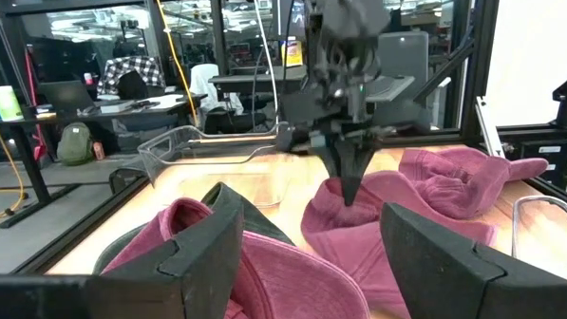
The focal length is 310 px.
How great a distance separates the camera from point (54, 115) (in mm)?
2368

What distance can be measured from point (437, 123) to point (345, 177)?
66.4cm

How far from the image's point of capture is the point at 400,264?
0.092 meters

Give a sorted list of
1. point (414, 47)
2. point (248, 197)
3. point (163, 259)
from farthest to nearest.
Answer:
point (414, 47) > point (248, 197) > point (163, 259)

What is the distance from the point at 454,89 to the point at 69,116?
2.563m

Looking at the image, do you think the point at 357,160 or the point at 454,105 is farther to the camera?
the point at 454,105

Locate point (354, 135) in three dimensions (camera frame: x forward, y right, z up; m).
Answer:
(0.346, 0.080, 0.027)

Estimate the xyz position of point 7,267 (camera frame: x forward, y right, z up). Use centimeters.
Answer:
(202.7, -182.5, -71.2)

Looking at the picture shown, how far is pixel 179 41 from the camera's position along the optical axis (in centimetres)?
362.2

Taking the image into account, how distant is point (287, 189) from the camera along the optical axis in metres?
0.591

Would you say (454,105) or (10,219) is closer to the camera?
(454,105)

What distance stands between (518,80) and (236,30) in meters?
2.889

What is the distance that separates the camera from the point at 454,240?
74 millimetres

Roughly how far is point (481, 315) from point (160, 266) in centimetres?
6.5

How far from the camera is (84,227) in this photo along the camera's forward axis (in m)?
0.494

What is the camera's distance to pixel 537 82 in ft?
2.318

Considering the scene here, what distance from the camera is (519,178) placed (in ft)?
1.725

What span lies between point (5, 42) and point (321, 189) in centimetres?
513.7

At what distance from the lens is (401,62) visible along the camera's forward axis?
7.644 feet

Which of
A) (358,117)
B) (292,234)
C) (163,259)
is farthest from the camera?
(292,234)

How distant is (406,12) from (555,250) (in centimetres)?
329.3

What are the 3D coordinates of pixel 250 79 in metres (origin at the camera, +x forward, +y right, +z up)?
(1.385, -0.149, 0.360)

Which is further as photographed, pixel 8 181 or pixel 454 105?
pixel 8 181
